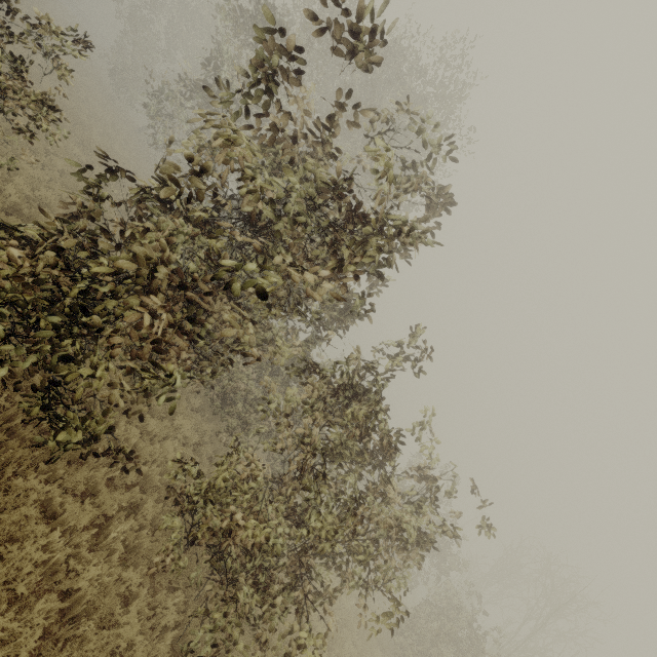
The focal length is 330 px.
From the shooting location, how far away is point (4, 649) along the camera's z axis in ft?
11.5

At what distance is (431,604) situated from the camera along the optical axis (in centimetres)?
1677

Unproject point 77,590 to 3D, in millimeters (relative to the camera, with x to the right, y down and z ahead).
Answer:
(-3555, 3715, 4652)

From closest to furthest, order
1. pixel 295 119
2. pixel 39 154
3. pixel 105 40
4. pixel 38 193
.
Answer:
pixel 295 119 < pixel 38 193 < pixel 39 154 < pixel 105 40

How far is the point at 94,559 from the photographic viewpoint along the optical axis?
15.5 ft

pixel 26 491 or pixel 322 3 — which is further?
pixel 26 491

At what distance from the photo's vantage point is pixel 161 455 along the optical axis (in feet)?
25.0

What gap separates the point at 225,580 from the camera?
4.98 metres

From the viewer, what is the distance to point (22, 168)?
867 centimetres

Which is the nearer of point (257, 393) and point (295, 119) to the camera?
point (295, 119)

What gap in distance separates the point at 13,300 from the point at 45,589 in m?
4.07

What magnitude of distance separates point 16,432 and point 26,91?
4.74 m

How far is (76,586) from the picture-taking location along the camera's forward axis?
4.72 metres

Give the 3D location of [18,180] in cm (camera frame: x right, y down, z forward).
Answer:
(-796, -382, 845)

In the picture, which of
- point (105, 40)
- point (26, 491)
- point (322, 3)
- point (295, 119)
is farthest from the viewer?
point (105, 40)

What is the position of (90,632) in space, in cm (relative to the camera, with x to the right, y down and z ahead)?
(-312, 400, 432)

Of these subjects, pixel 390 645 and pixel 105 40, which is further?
pixel 105 40

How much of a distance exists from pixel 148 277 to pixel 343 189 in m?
2.44

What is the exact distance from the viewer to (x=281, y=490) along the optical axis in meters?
5.42

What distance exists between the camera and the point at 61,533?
4.65m

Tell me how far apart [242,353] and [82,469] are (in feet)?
13.5

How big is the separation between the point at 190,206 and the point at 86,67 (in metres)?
32.2
